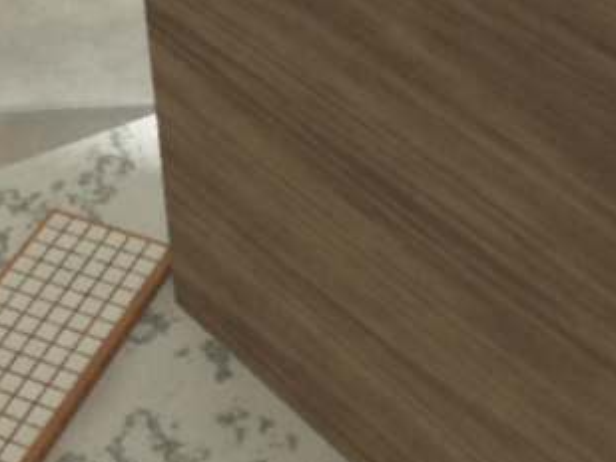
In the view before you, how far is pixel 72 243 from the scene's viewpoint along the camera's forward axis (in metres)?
1.040

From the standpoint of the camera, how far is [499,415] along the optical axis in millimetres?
713

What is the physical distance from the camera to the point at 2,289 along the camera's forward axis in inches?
39.40

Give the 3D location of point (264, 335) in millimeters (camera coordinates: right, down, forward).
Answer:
(-33, 79, 911)

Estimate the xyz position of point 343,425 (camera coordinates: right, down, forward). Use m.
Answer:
(0.026, 0.142, 0.880)

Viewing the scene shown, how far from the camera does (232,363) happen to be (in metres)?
0.970

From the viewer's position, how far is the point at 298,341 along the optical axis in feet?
2.859

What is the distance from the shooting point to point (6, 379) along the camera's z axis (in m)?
0.934

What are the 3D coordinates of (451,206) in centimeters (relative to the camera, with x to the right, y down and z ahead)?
(7.7, -1.3, 65.1)

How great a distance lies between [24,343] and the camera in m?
0.961

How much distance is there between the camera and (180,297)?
1.001 meters

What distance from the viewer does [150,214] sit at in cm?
109.1
